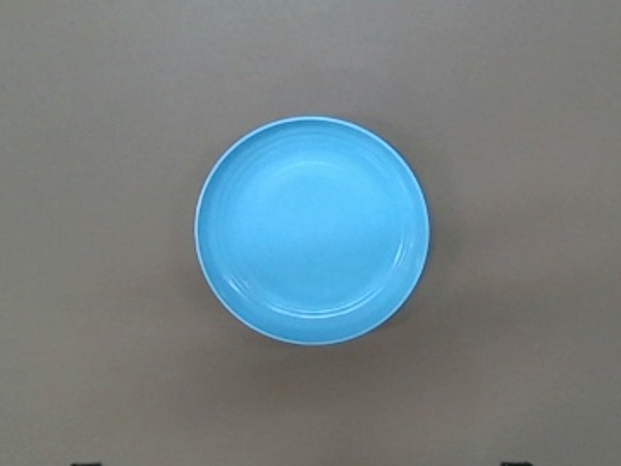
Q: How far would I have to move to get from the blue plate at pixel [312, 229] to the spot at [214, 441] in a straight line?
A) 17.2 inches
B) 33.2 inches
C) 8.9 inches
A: C) 8.9 inches
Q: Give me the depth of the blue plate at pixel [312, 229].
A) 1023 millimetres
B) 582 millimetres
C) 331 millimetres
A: B) 582 millimetres
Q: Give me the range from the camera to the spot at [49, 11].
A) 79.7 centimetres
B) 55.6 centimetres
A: B) 55.6 centimetres
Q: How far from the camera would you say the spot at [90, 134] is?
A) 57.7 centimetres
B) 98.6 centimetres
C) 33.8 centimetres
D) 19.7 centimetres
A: A) 57.7 centimetres
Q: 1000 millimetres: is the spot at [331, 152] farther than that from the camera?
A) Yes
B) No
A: B) No
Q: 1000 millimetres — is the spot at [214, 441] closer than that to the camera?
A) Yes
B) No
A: A) Yes
